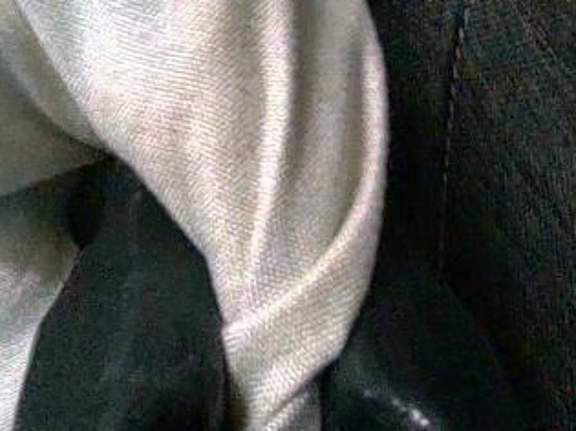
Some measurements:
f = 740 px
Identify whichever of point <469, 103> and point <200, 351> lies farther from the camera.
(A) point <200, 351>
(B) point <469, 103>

B

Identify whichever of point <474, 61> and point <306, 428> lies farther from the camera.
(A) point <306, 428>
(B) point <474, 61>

B

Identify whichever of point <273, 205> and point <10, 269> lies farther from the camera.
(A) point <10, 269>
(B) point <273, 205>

A

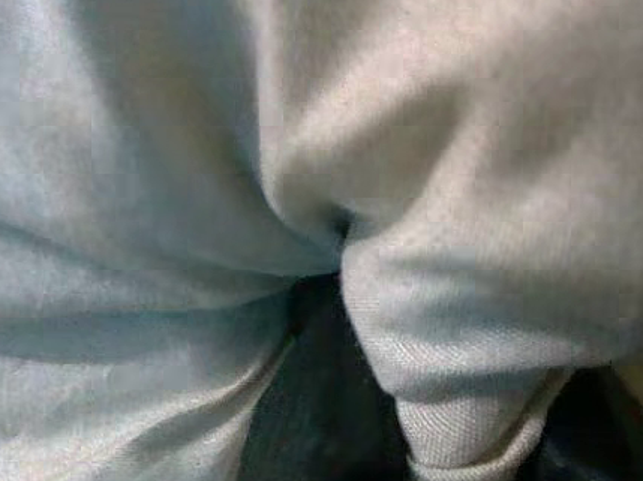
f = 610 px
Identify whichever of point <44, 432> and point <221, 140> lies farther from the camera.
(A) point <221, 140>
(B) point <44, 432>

B

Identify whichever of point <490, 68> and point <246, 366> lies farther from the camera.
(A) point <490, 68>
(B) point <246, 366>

B

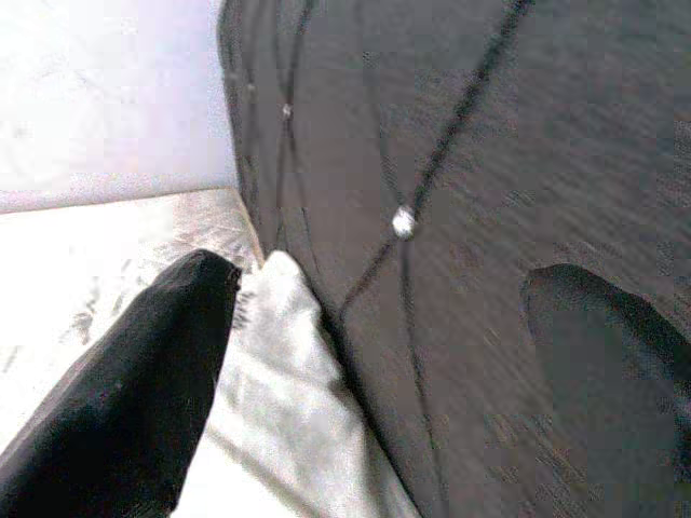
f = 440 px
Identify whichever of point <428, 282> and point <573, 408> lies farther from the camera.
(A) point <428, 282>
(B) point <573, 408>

A

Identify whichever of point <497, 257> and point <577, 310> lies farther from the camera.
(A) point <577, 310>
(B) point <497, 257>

B

